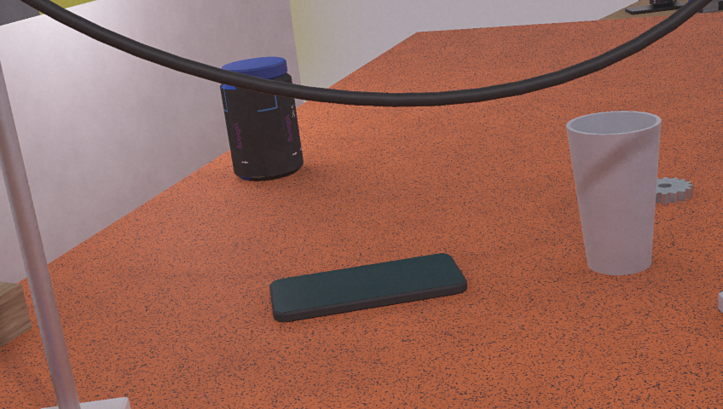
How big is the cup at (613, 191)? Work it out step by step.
Physical size: about 12.4 cm
Edges: (613, 112), (613, 274)
Apparent size = 274 - 112 = 162 px
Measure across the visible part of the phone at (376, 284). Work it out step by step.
Physical size: about 14.5 cm
Edges: (271, 302), (461, 271)
Apparent size = sqrt((461 - 271)^2 + (302 - 271)^2) = 193 px
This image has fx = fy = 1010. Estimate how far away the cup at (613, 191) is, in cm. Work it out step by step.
Distance = focal length * physical size / apparent size = 1010 * 12.4 / 162 = 77.3 cm
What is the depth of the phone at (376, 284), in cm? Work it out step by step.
Distance = focal length * physical size / apparent size = 1010 * 14.5 / 193 = 75.9 cm
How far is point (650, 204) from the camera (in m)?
0.735
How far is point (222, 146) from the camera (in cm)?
179.7
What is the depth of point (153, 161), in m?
1.586
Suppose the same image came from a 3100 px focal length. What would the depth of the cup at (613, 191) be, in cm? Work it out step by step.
Distance = focal length * physical size / apparent size = 3100 * 12.4 / 162 = 237.3 cm
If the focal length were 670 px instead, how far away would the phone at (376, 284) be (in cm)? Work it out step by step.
Distance = focal length * physical size / apparent size = 670 * 14.5 / 193 = 50.3 cm
